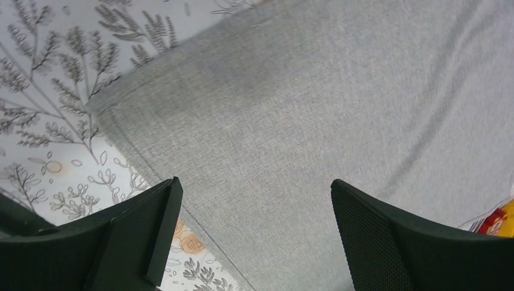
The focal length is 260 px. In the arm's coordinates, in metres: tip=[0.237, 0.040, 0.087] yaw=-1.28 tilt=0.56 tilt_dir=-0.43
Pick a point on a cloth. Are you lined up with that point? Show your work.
Cloth: pixel (354, 91)
Where the gripper would land: (219, 132)
Offset right in the picture ≈ 0.132 m
Offset up in the picture ≈ 0.021 m
Picture right, in the arm's axes = (cos(yaw), sin(yaw)) = (cos(-1.28), sin(-1.28)) = (0.287, -0.958)
Picture up, in the arm's axes = (-sin(yaw), cos(yaw)) = (0.958, 0.287)
Move = offset right · picture right + offset up · picture up = 0.132 · (0.287, -0.958) + 0.021 · (0.958, 0.287) = (0.058, -0.120) m
New position = tip + move = (0.237, 0.040) + (0.058, -0.120) = (0.295, -0.080) m
Distance to move = √(0.058² + (-0.120)²) = 0.133 m
Lined up (within 0.02 m)? 0.133 ≥ 0.02, so no
